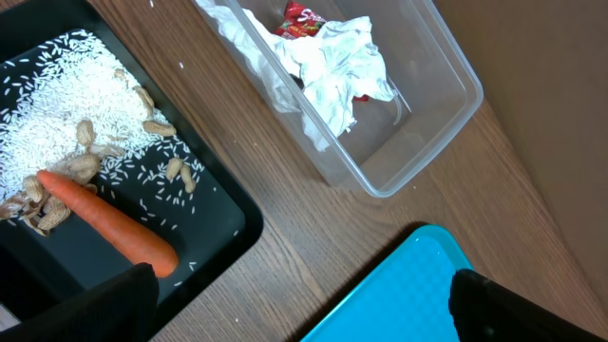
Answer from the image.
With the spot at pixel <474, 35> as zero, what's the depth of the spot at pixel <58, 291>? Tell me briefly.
Something like -17.8cm.
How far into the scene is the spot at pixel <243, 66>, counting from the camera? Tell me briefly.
About 33.2cm from the camera.
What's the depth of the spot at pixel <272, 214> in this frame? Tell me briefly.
I'd say 33.9cm.
